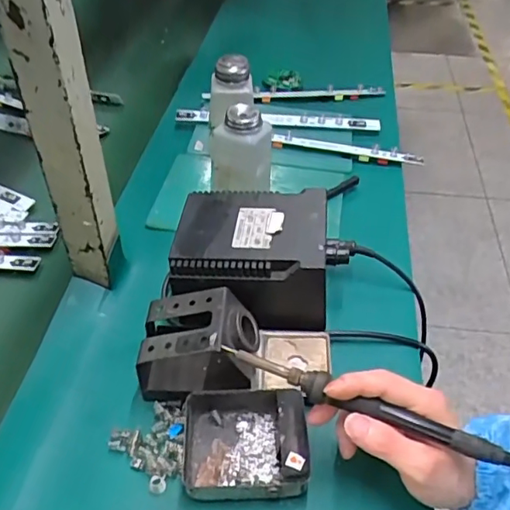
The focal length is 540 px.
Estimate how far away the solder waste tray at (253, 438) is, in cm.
41.9
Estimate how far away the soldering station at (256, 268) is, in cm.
52.6
